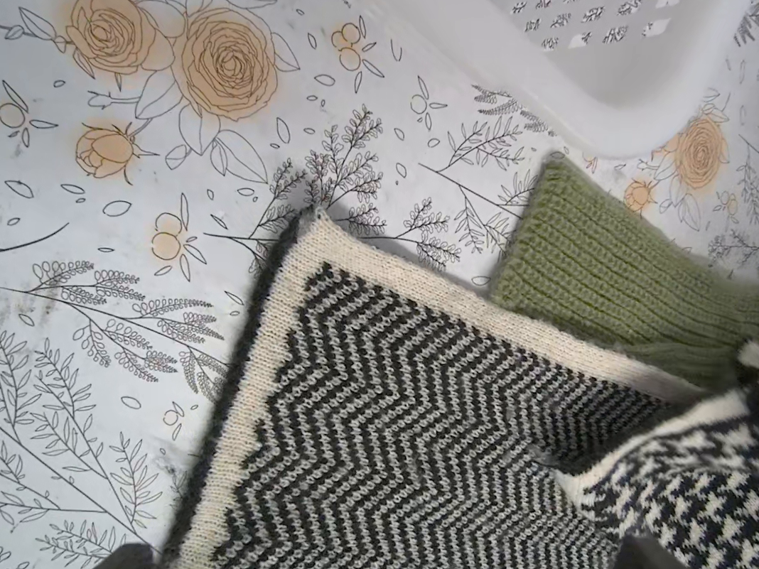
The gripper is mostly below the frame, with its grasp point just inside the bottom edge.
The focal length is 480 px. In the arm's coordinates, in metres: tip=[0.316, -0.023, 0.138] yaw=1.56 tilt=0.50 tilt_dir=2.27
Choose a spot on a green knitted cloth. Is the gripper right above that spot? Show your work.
Green knitted cloth: pixel (595, 273)
Going straight down, the gripper lands at: (267, 368)
Error right in the picture ≈ 0.185 m
Error up in the picture ≈ 0.030 m
Picture right, in the arm's axes = (cos(yaw), sin(yaw)) = (cos(1.56), sin(1.56)) = (0.011, 1.000)
Picture up, in the arm's axes = (-sin(yaw), cos(yaw)) = (-1.000, 0.011)
Move = error right × picture right + error up × picture up = 0.185 × (0.011, 1.000) + 0.030 × (-1.000, 0.011) = (-0.028, 0.185) m
Target = tip + move = (0.316, -0.023) + (-0.028, 0.185) = (0.288, 0.162) m
Distance to move = √((-0.028)² + 0.185²) = 0.187 m
Lined up (within 0.02 m)? 0.187 ≥ 0.02, so no
